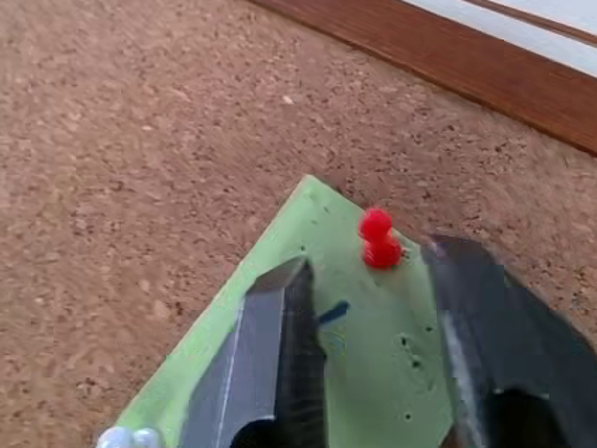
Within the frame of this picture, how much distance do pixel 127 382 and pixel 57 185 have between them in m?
0.06

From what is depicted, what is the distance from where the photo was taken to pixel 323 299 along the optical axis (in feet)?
0.38

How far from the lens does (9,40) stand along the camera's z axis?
162 millimetres

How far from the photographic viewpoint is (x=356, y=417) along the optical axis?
0.10 metres

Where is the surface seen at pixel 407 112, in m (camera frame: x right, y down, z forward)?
(0.027, -0.028, 0.138)

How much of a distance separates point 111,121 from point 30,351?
0.200 ft

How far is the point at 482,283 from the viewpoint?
0.265 ft

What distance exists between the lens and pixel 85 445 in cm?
10.7

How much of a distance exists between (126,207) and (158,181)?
0.01 m

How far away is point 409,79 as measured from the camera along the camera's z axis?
0.468 feet

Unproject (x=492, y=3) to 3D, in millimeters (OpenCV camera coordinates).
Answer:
(57, -64, 163)

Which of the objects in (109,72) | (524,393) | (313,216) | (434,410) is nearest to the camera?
(524,393)

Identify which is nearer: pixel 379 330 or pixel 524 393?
pixel 524 393

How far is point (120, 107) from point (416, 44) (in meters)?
0.08

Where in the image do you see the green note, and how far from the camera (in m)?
(376, 369), 0.109 m

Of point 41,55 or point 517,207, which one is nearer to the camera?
point 517,207

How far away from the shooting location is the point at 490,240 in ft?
0.39

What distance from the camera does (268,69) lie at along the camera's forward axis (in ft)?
0.48
